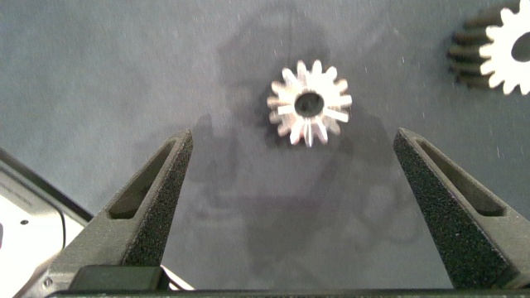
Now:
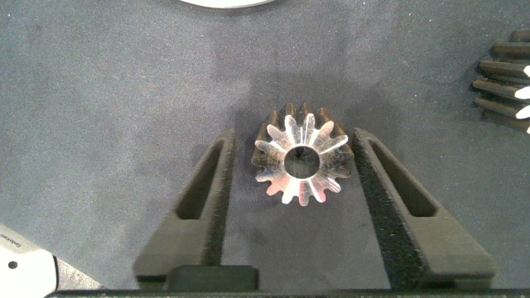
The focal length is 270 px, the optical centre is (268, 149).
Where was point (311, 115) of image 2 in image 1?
[318, 62]
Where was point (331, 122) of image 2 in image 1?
[334, 70]
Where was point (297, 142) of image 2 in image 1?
[306, 86]
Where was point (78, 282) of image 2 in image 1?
hidden
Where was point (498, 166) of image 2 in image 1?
[469, 125]
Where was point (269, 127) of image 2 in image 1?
[284, 71]
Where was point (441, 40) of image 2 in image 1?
[424, 12]
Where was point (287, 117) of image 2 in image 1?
[299, 64]
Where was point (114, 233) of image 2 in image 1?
hidden
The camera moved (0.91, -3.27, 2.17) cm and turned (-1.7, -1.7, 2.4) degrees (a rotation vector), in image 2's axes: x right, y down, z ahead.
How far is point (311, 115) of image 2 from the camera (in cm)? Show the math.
Match in image 1: (318, 62)
Lens distortion: small
Without the rotation = (318, 62) rotated by (1.7, 1.7, -2.4) degrees = (323, 50)
Parallax in y = 50 - 115 = -65 px
Pixels from centre = 50 - 149 = -99 px
Depth = (focal length * move down - pixels from centre * move ahead) / parallax = (270 * (-3.27) - (-99) * 2.17) / (-65) = (-882.9 - (-214.83)) / (-65) = -668.07 / (-65) = 10.3 cm
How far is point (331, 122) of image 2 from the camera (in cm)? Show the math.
Match in image 1: (334, 70)
Lens distortion: small
Without the rotation = (334, 70) rotated by (1.7, 1.7, -2.4) degrees = (340, 58)
Parallax in y = 58 - 122 = -64 px
Pixels from centre = 58 - 149 = -91 px
Depth = (focal length * move down - pixels from centre * move ahead) / parallax = (270 * (-3.27) - (-91) * 2.17) / (-64) = (-882.9 - (-197.47)) / (-64) = -685.43 / (-64) = 10.7 cm
